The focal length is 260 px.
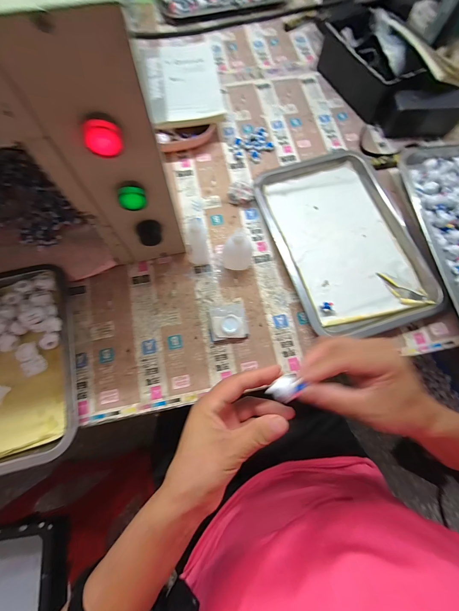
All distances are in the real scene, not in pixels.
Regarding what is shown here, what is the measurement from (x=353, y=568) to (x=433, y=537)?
9.4cm

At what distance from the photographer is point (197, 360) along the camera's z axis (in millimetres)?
357

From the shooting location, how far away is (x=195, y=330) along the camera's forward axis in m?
0.37

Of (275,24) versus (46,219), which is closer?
(46,219)

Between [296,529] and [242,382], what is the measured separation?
0.17 m

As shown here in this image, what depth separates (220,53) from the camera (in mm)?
565

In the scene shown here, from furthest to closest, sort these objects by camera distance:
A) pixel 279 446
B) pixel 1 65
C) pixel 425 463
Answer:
pixel 279 446 > pixel 425 463 > pixel 1 65

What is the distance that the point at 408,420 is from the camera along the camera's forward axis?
0.22 metres

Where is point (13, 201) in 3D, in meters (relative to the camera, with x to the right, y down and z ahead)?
(-0.351, -0.169, 0.417)

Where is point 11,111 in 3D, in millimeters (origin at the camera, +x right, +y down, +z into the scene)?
(-151, -135, 179)

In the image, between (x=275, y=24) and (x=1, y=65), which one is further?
(x=275, y=24)

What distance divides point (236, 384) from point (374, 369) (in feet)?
0.39

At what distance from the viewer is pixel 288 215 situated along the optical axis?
0.44 meters

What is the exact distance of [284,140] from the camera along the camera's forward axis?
48.8 cm

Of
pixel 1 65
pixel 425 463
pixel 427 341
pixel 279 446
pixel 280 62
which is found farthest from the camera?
pixel 280 62

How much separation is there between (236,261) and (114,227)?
0.16 m

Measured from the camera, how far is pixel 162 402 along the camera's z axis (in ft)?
1.11

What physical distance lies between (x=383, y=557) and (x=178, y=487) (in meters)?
0.18

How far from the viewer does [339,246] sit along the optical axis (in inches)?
16.39

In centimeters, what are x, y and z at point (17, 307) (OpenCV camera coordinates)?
(-29.1, 0.3, 35.2)

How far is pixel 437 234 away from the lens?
389mm

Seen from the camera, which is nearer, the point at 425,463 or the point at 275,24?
the point at 425,463

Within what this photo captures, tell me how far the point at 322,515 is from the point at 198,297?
30.5cm
